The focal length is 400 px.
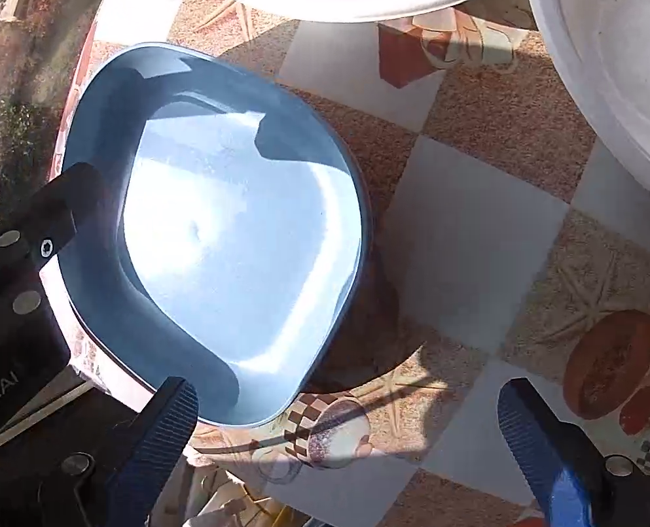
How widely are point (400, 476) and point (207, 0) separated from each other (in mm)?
316

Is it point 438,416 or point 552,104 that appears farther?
point 438,416

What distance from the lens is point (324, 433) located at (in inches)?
9.00

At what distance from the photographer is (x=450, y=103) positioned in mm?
169

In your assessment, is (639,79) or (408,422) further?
(408,422)

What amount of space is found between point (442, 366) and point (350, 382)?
0.051m

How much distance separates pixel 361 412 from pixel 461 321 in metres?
0.078

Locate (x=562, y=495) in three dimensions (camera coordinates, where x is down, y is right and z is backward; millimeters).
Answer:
(48, 48, -63)

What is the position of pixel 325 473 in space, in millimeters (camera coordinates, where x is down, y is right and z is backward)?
(135, -1, -236)

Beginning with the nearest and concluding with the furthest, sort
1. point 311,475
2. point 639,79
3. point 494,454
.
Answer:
1. point 639,79
2. point 494,454
3. point 311,475

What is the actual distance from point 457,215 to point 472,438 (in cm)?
12.1

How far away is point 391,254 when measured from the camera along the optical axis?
0.630ft

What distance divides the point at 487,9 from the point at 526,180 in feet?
0.280

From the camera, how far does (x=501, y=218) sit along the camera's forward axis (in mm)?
173

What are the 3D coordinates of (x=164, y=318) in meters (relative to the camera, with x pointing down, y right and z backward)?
(0.035, -0.104, -0.247)

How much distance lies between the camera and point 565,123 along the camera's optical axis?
154 millimetres

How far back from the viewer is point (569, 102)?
15.2 cm

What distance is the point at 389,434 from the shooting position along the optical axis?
213 millimetres

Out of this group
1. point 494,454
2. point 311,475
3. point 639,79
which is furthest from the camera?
point 311,475

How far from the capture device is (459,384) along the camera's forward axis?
194 millimetres

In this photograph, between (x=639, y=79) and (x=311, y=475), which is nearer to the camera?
(x=639, y=79)

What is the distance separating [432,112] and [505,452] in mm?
184

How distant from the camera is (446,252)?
184mm
